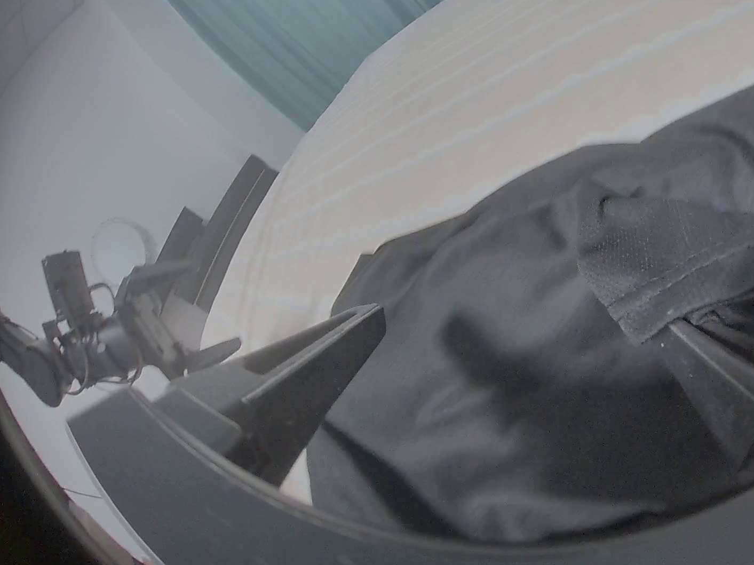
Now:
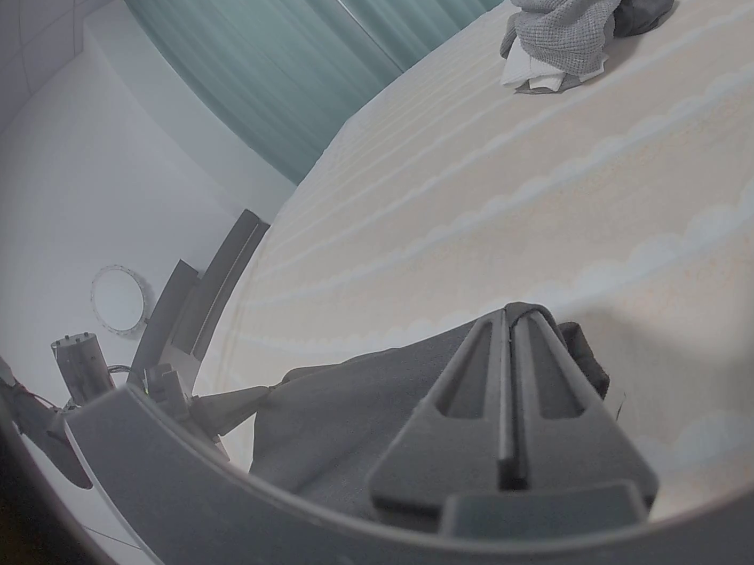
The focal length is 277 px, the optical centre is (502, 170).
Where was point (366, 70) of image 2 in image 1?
[387, 9]
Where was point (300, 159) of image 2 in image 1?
[310, 102]
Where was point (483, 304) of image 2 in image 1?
[663, 107]
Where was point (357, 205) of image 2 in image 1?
[431, 95]
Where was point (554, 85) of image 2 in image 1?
out of view
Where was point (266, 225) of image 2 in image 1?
[274, 168]
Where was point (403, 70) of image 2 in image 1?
[426, 11]
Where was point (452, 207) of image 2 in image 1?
[582, 60]
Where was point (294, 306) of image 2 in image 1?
[360, 195]
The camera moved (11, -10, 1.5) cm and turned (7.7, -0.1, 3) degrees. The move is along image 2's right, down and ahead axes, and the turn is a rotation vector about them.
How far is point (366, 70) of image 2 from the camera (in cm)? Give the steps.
Match in image 1: (387, 9)
Lens distortion: too large to triangulate
Depth by eye: about 150.1 cm
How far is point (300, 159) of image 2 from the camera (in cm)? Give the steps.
Match in image 1: (310, 102)
Lens distortion: too large to triangulate
Depth by eye: about 197.7 cm
